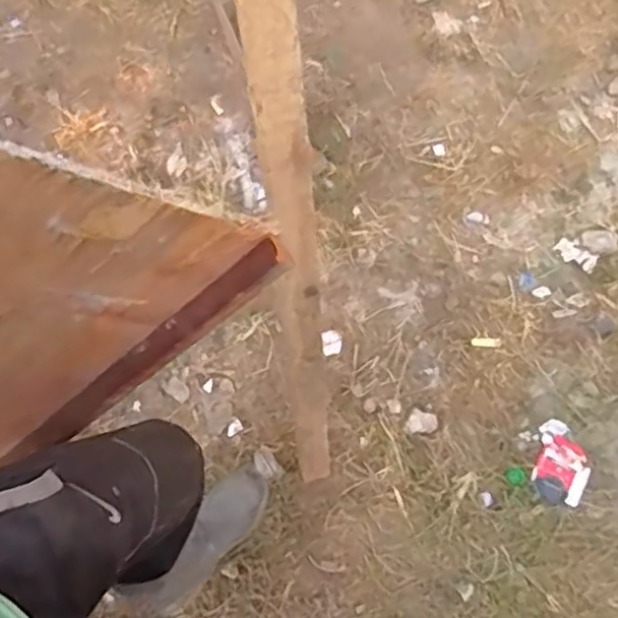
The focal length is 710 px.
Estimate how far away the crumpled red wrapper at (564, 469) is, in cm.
123.3
